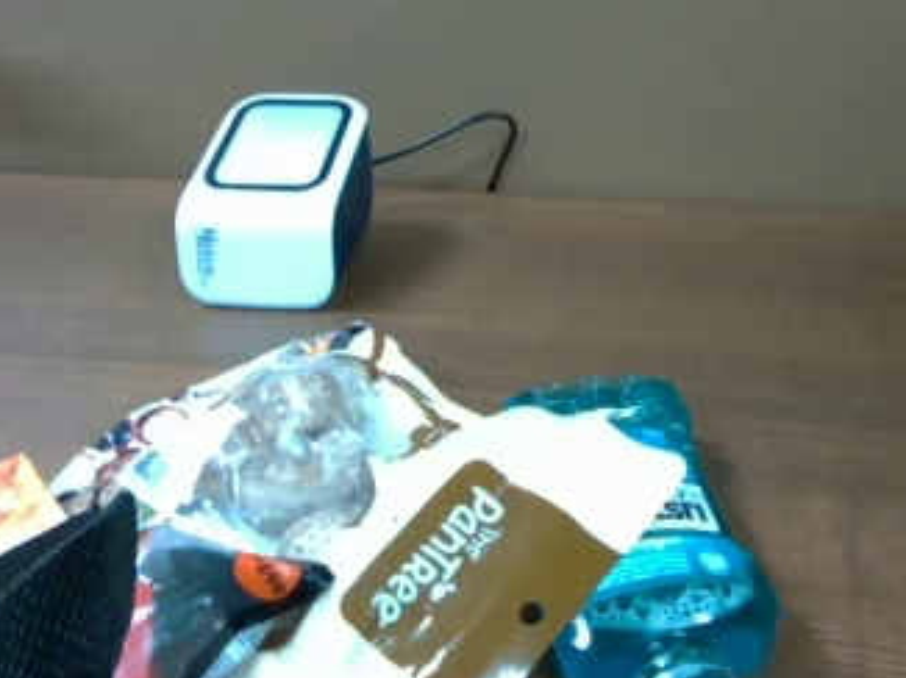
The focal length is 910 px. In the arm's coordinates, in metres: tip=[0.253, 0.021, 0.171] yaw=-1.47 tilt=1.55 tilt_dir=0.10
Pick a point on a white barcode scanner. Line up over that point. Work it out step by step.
White barcode scanner: pixel (276, 201)
Where the gripper would land: below the picture
Gap right in the picture ≈ -0.160 m
Gap up in the picture ≈ 0.370 m
Picture right, in the arm's axes = (cos(yaw), sin(yaw)) = (cos(-1.47), sin(-1.47)) = (0.101, -0.995)
Picture up, in the arm's axes = (-sin(yaw), cos(yaw)) = (0.995, 0.101)
Move = gap right × picture right + gap up × picture up = -0.160 × (0.101, -0.995) + 0.370 × (0.995, 0.101) = (0.352, 0.197) m
Goal = tip + move = (0.253, 0.021) + (0.352, 0.197) = (0.605, 0.218) m
Distance to move = √(0.352² + 0.197²) = 0.403 m
Lined up to begin with (within 0.02 m)? 0.403 ≥ 0.02, so no
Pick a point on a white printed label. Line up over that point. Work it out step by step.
White printed label: pixel (690, 518)
Where the gripper would land: below the picture
Gap right in the picture ≈ 0.040 m
Gap up in the picture ≈ 0.162 m
Picture right, in the arm's axes = (cos(yaw), sin(yaw)) = (cos(-1.47), sin(-1.47)) = (0.101, -0.995)
Picture up, in the arm's axes = (-sin(yaw), cos(yaw)) = (0.995, 0.101)
Move = gap right × picture right + gap up × picture up = 0.040 × (0.101, -0.995) + 0.162 × (0.995, 0.101) = (0.165, -0.023) m
Goal = tip + move = (0.253, 0.021) + (0.165, -0.023) = (0.418, -0.002) m
Distance to move = √(0.165² + (-0.023)²) = 0.167 m
Lined up to begin with (within 0.02 m)? 0.167 ≥ 0.02, so no
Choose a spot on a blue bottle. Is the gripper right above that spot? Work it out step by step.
Blue bottle: pixel (671, 632)
Where the gripper would land: below the picture
Gap right in the picture ≈ 0.030 m
Gap up in the picture ≈ 0.121 m
Picture right, in the arm's axes = (cos(yaw), sin(yaw)) = (cos(-1.47), sin(-1.47)) = (0.101, -0.995)
Picture up, in the arm's axes = (-sin(yaw), cos(yaw)) = (0.995, 0.101)
Move = gap right × picture right + gap up × picture up = 0.030 × (0.101, -0.995) + 0.121 × (0.995, 0.101) = (0.123, -0.018) m
Goal = tip + move = (0.253, 0.021) + (0.123, -0.018) = (0.376, 0.003) m
Distance to move = √(0.123² + (-0.018)²) = 0.124 m
Lined up (within 0.02 m)? 0.124 ≥ 0.02, so no
